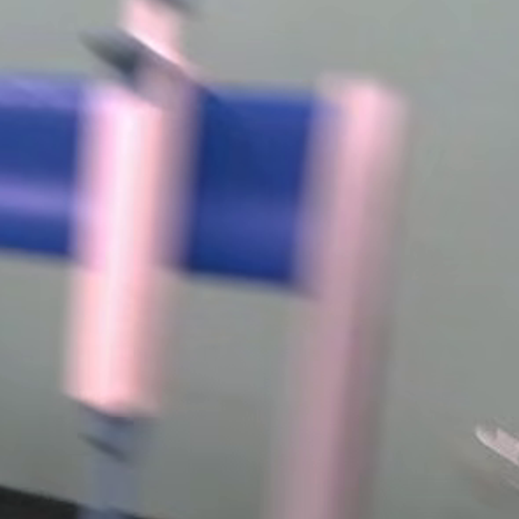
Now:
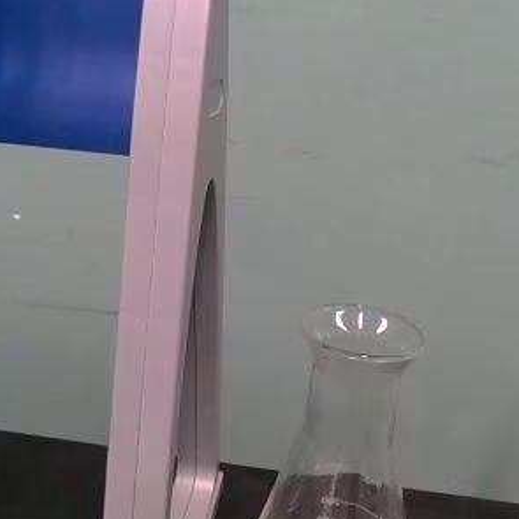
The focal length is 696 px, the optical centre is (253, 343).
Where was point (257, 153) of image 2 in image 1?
[389, 254]
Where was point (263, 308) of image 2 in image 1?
[389, 403]
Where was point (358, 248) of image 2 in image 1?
[488, 347]
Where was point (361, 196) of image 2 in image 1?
[493, 296]
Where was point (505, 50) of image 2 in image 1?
out of view
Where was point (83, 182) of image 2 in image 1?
hidden
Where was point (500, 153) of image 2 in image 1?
out of view
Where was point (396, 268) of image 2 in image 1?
out of view
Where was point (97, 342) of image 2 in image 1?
[224, 427]
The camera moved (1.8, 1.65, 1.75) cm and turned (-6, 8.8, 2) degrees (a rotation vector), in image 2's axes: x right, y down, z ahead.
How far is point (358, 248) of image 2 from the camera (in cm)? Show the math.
In image 1: (488, 347)
Lens distortion: small
Without the rotation = (488, 347) rotated by (6, -8.8, -2) degrees = (374, 269)
Parallax in y = 269 - 248 = 21 px
Pixels from centre = 269 - 343 = -74 px
Depth = (focal length · move down - pixels from centre · move ahead) / parallax = (696 · 1.65 - (-74) · 1.75) / 21 = (1148.4 - (-129.5)) / 21 = 1277.9 / 21 = 60.9 cm
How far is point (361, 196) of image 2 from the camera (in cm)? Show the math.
In image 1: (493, 296)
Lens distortion: small
Without the rotation = (493, 296) rotated by (6, -8.8, -2) degrees = (378, 219)
Parallax in y = 219 - 196 = 23 px
Pixels from centre = 219 - 343 = -124 px
Depth = (focal length · move down - pixels from centre · move ahead) / parallax = (696 · 1.65 - (-124) · 1.75) / 23 = (1148.4 - (-217)) / 23 = 1365.4 / 23 = 59.4 cm
